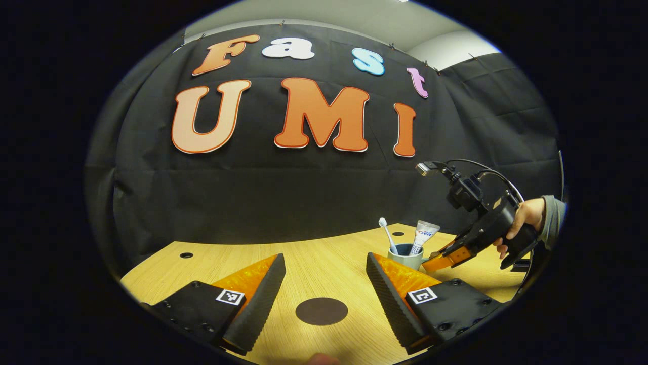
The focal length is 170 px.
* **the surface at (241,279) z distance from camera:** 8.6 cm
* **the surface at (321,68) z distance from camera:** 55.4 cm
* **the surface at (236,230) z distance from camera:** 55.5 cm
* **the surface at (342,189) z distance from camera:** 69.0 cm
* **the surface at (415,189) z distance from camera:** 86.9 cm
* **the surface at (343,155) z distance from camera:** 66.3 cm
